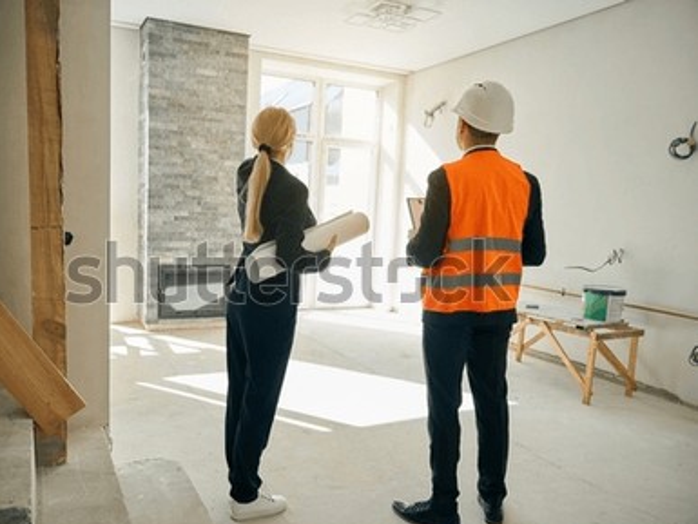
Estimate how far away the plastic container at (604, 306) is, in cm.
406.6
